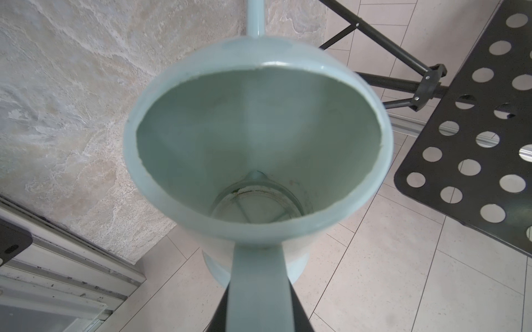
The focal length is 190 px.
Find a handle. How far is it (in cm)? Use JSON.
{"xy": [259, 302], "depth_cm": 5.3}
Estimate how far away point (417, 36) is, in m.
0.443
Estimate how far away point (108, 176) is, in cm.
26.7
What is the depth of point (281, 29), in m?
0.405
